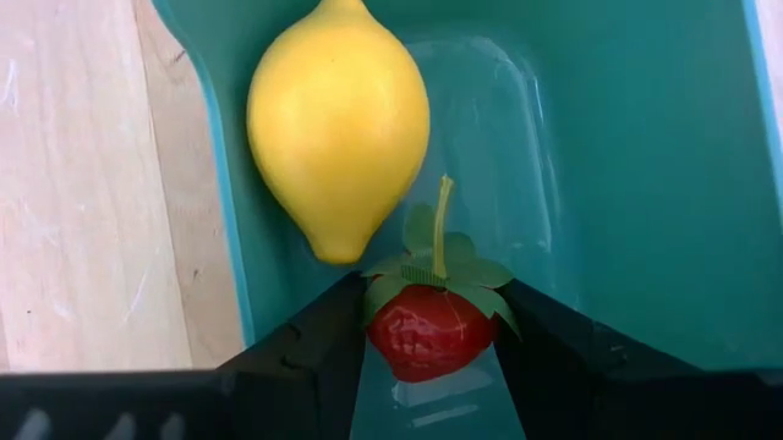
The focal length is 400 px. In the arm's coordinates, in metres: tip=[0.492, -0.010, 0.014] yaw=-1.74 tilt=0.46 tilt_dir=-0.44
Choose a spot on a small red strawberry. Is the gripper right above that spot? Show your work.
Small red strawberry: pixel (433, 304)
Spot straight below the gripper: (431, 292)
Gap right in the image ≈ -0.005 m
Gap up in the image ≈ -0.001 m
Image right, in the arm's axes = (cos(yaw), sin(yaw)) = (cos(-1.74), sin(-1.74)) = (-0.168, -0.986)
Image up, in the arm's axes = (-sin(yaw), cos(yaw)) = (0.986, -0.168)
Move = gap right × image right + gap up × image up = -0.005 × (-0.168, -0.986) + (-0.001) × (0.986, -0.168) = (0.000, 0.005) m
New position = tip + move = (0.492, -0.010) + (0.000, 0.005) = (0.492, -0.005) m
Distance to move = √(0.000² + 0.005²) = 0.005 m
Lined up (within 0.02 m)? 0.005 < 0.02, so yes
